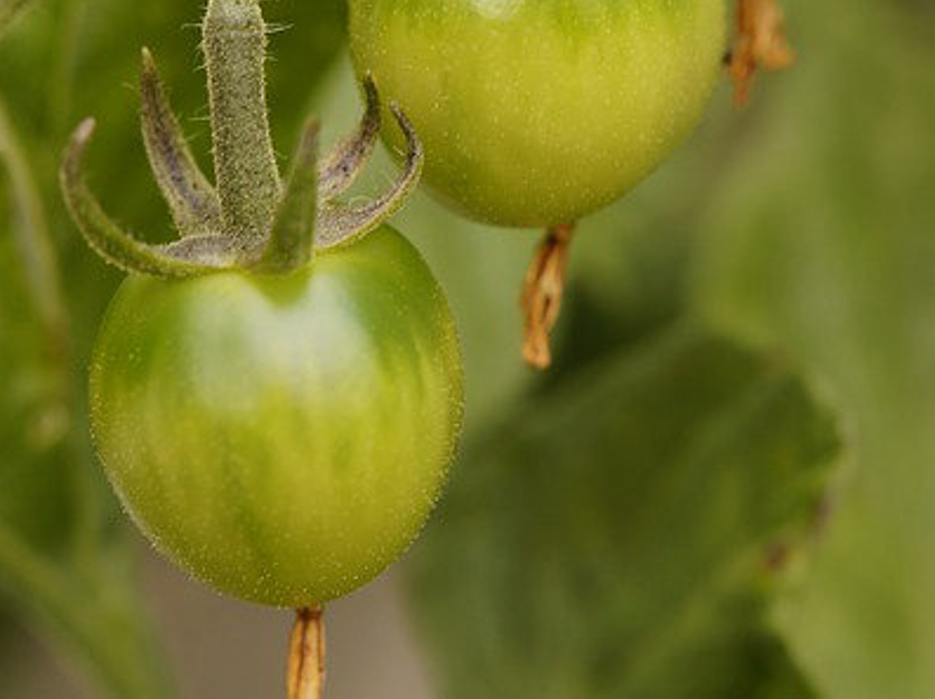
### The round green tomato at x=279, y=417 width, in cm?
2.4cm

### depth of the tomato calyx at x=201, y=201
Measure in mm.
205mm

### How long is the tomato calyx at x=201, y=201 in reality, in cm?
2.3cm

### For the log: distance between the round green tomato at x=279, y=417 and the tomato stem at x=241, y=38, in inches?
1.0in

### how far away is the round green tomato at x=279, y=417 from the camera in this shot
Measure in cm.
19.6cm

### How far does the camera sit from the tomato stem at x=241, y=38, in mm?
198mm

